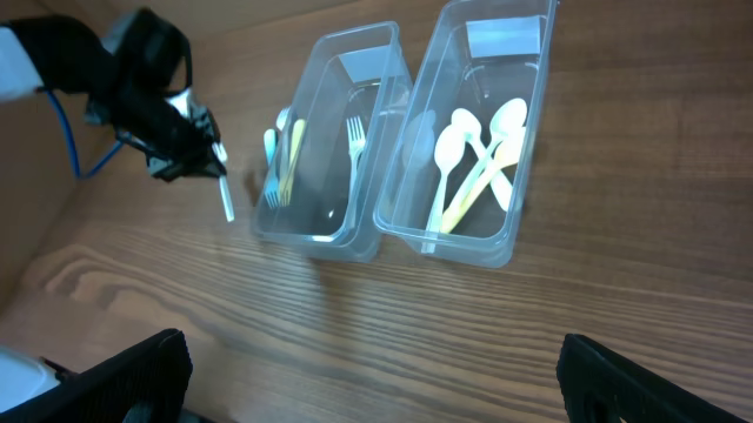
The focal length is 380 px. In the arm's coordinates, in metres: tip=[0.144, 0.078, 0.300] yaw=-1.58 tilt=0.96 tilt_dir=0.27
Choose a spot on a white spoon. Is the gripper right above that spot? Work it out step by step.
White spoon: pixel (451, 142)
Going straight down, the gripper lands at: (499, 393)
Error right in the picture ≈ -0.017 m
Error up in the picture ≈ 0.283 m
Picture right, in the arm's axes = (cos(yaw), sin(yaw)) = (cos(-1.58), sin(-1.58)) = (-0.009, -1.000)
Picture up, in the arm's axes = (-sin(yaw), cos(yaw)) = (1.000, -0.009)
Move = error right · picture right + error up · picture up = -0.017 · (-0.009, -1.000) + 0.283 · (1.000, -0.009) = (0.283, 0.014) m
Goal = tip + move = (0.144, 0.078) + (0.283, 0.014) = (0.427, 0.092) m
Length of the move = √(0.283² + 0.014²) = 0.283 m
Lined up (within 0.02 m)? 0.283 ≥ 0.02, so no
